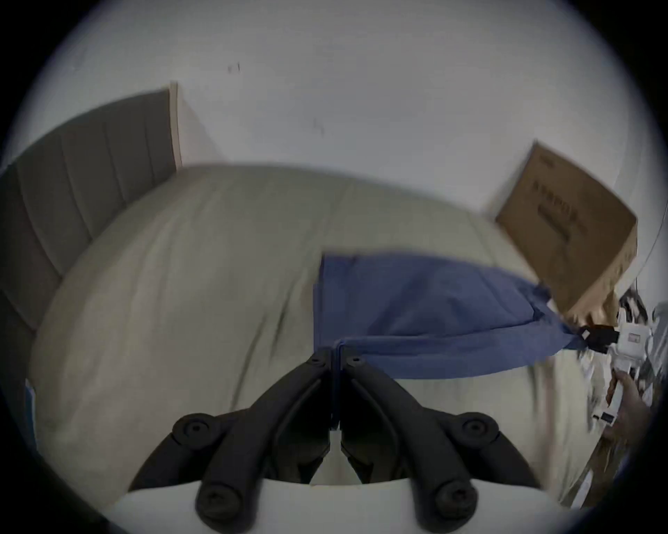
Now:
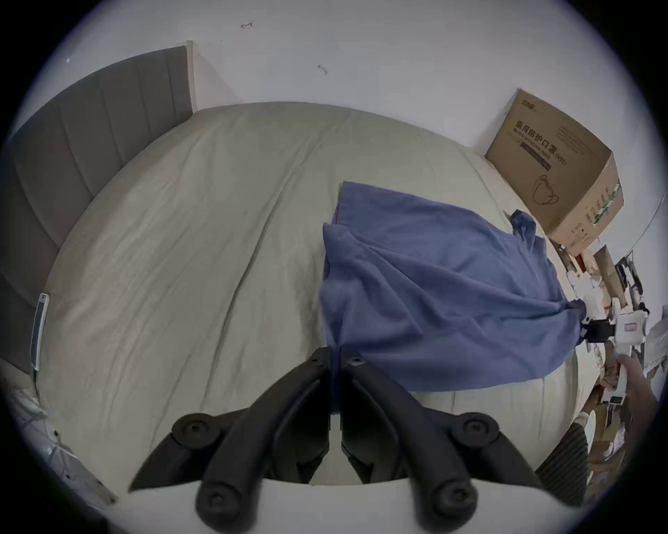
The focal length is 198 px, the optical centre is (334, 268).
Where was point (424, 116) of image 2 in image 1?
[432, 179]
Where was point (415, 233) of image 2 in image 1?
hidden
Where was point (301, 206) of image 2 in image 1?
hidden
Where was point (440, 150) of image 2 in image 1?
[452, 231]
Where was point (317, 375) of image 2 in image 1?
on the gripper
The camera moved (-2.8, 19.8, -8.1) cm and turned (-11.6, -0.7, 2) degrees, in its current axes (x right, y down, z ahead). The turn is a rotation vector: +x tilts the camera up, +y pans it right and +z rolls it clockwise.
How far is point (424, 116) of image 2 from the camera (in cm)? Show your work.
In image 1: (432, 179)
Lens distortion: too large to triangulate
Depth ≈ 67.6 cm
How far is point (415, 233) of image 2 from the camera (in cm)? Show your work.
In image 1: hidden, so can't triangulate
Depth ≈ 26.4 cm
